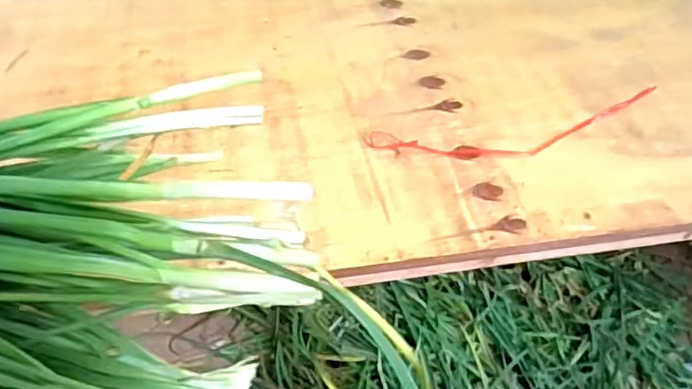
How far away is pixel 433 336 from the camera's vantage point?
1.029 metres

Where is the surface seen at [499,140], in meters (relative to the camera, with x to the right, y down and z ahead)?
(0.147, -0.052, 0.570)

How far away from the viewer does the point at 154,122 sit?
0.312 meters

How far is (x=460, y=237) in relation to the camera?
0.488 metres

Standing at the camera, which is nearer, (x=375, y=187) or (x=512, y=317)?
(x=375, y=187)

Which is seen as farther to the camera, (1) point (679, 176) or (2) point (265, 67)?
(2) point (265, 67)

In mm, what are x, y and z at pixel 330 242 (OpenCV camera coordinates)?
(-12, 39, 477)

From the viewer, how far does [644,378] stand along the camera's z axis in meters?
1.048

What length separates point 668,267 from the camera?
127.2 cm

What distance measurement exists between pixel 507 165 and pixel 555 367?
2.090 feet

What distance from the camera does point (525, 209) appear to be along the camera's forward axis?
0.511 metres

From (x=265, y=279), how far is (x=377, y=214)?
278 mm

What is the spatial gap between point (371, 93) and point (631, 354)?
0.752 meters

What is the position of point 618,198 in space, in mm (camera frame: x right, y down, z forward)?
(242, 3, 528)

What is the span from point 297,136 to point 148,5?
11.93 inches

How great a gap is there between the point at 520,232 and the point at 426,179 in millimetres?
94

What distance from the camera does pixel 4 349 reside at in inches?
8.61

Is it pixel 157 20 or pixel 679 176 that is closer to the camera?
pixel 679 176

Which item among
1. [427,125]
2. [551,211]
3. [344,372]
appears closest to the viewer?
[551,211]

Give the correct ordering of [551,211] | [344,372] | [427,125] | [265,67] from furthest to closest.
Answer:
[344,372], [265,67], [427,125], [551,211]

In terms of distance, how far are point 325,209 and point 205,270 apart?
0.278m

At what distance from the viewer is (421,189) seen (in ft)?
1.711

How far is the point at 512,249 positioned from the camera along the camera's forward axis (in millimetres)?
485
